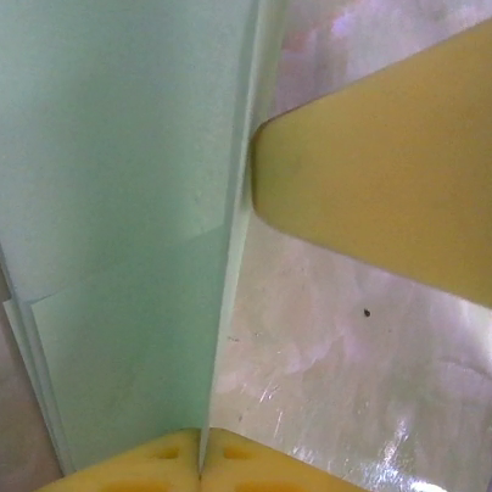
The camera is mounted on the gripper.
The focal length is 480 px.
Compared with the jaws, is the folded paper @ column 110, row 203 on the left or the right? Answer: left
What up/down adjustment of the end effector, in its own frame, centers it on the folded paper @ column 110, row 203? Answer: 0.041 m up
